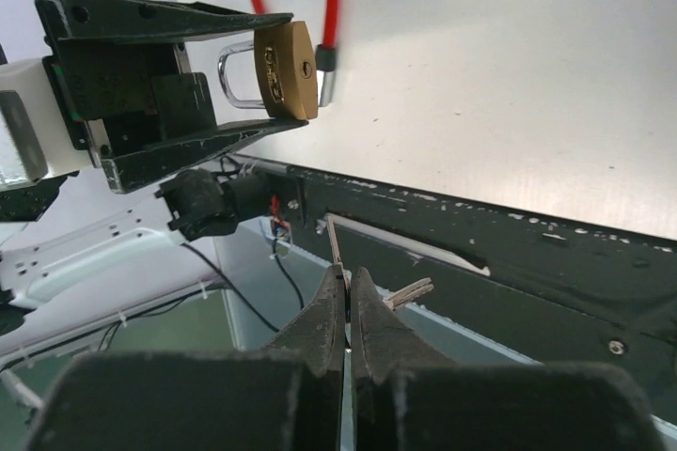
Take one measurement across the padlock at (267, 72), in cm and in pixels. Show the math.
Physical size ≈ 5.2 cm
Endpoints: (267, 28), (267, 113)
Size in the image = 113 - 28 = 85 px
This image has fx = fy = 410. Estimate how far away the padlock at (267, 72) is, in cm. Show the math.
Distance from the camera = focal length * physical size / size in the image = 410 * 5.2 / 85 = 25.1 cm
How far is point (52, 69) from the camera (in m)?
0.208
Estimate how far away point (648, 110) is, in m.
0.226
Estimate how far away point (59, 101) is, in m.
0.213
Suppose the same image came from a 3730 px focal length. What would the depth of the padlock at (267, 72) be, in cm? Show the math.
Distance from the camera = focal length * physical size / size in the image = 3730 * 5.2 / 85 = 228.2 cm
